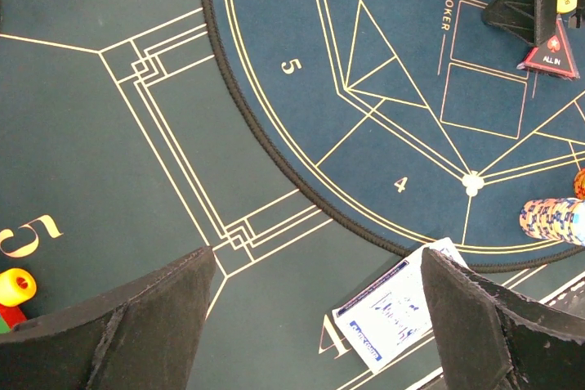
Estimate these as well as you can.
For someone standing behind the camera and looking the same way, is the colourful toy block car seen at 9,287 to their right or left?
left
To push the triangular all-in marker seen at 548,59 toward the colourful toy block car seen at 9,287, which side of the triangular all-in marker seen at 548,59 does my hand go on, right or left, from the camera's view?
right
Were the photo printed and hung upside down on a wall, which of the triangular all-in marker seen at 548,59 or the colourful toy block car seen at 9,287 would be seen nearer the floor?
the triangular all-in marker
Suppose a fan blew on the triangular all-in marker seen at 548,59 from the side that faces the centre of the picture. Which way would it get pushed, left or right?
right
